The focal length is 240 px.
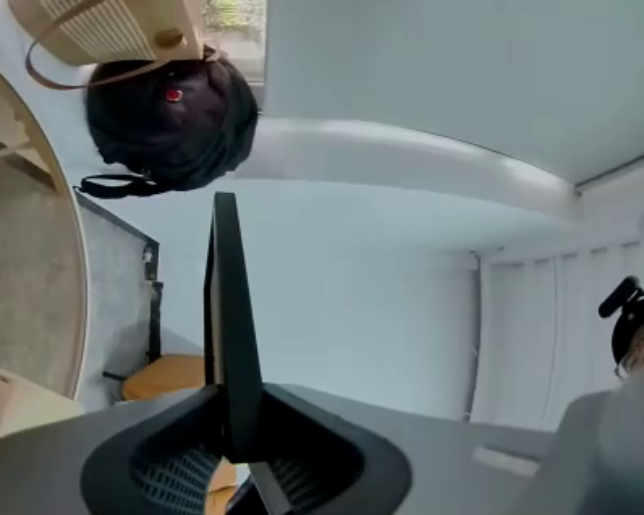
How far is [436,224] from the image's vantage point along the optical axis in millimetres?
1206

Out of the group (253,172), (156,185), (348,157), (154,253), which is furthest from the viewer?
(154,253)

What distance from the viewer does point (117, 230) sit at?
1.005 m

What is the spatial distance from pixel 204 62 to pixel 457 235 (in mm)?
1491

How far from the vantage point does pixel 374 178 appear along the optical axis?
2.561ft

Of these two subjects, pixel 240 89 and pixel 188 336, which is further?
pixel 188 336

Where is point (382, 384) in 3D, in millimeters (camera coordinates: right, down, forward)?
(479, 911, 1712)

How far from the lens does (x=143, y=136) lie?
1.070ft

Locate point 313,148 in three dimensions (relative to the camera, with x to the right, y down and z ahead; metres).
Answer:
(-0.016, -0.340, 0.744)

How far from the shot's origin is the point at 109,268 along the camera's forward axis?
3.042 ft

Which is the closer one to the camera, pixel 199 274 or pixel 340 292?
pixel 199 274

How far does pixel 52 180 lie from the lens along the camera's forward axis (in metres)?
0.223

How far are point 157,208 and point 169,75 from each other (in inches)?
24.97

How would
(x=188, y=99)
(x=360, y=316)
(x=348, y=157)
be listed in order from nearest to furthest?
(x=188, y=99) < (x=348, y=157) < (x=360, y=316)

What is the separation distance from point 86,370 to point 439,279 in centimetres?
232.1

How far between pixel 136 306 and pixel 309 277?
1172 mm

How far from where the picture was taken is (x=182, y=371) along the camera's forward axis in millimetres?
1076

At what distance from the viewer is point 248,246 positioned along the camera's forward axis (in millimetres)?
1578

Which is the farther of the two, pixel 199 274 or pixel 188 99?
pixel 199 274

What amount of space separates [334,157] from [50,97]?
2.415 ft

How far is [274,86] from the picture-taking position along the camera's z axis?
1.912 ft

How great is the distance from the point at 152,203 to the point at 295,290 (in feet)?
3.581

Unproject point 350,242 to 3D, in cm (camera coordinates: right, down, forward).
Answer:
(17.6, -9.5, 155.4)
